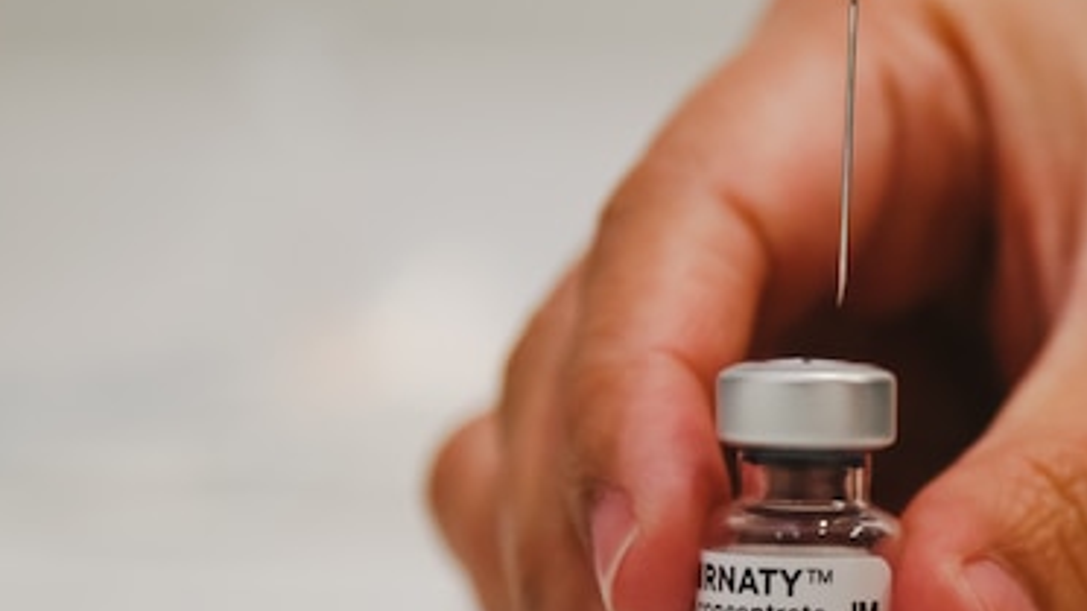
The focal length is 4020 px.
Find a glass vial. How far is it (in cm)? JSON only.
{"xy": [799, 594], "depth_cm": 29.6}
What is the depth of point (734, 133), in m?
0.341
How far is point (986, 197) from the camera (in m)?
0.362
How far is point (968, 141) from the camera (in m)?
0.358
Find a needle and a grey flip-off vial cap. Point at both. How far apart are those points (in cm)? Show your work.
Needle: at (848, 138), depth ~ 32.0 cm
Grey flip-off vial cap: at (807, 404), depth ~ 30.0 cm
Gap in the image plane ~ 2.1 cm
Depth gap = 32.0 - 30.0 = 2.0 cm
Total distance = sqrt(gap in the image plane**2 + depth gap**2) = sqrt(2.1**2 + 2.0**2) = 2.9 cm
